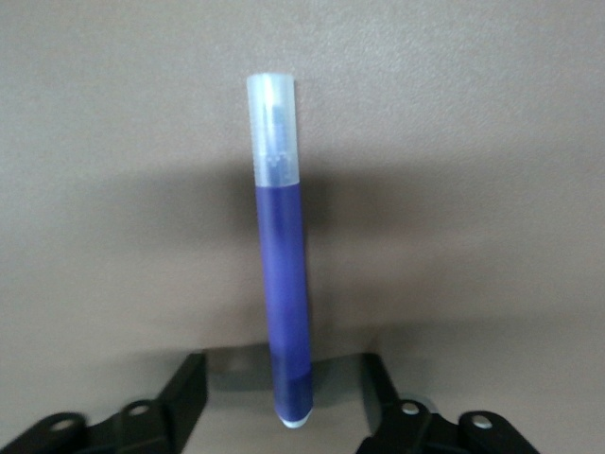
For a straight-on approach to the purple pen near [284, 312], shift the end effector 0.3 centimetres right and 3.5 centimetres up.
